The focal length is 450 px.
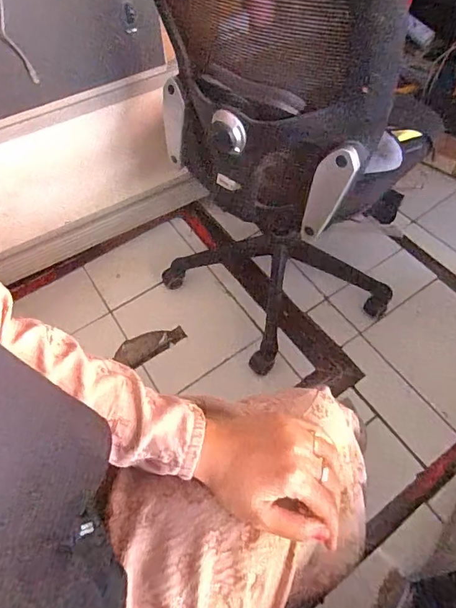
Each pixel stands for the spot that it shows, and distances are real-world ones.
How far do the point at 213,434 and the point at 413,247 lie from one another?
3.674ft

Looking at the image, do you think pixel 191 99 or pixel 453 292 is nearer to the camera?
pixel 191 99

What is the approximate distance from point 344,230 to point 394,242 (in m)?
0.152

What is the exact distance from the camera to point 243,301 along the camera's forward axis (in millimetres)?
1260

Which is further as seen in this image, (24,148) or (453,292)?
(453,292)

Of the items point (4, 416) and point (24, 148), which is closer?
point (4, 416)

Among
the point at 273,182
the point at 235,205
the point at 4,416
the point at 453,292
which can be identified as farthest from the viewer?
the point at 453,292

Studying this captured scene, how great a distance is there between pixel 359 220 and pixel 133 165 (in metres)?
0.738

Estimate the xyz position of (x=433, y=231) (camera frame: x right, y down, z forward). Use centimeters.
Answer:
(63.4, -24.5, 138.5)

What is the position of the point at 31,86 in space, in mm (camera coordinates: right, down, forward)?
(-412, -458, 839)

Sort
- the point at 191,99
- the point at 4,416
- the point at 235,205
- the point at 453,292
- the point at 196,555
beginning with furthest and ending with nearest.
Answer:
1. the point at 453,292
2. the point at 235,205
3. the point at 191,99
4. the point at 196,555
5. the point at 4,416

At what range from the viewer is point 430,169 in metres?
1.495

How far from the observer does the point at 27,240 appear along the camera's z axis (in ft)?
3.819

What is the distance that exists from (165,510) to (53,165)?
0.849m

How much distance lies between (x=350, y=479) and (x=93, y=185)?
37.39 inches

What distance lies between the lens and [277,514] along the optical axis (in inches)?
16.51

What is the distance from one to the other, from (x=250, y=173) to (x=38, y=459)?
0.661m

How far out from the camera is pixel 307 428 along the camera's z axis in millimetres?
448

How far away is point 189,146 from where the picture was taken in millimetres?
898

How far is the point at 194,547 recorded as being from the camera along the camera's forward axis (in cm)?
42.6

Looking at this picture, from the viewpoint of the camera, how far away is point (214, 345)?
1.205 meters

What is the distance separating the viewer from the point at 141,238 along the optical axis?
1414mm

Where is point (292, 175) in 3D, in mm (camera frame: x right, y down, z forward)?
(118, -247, 798)
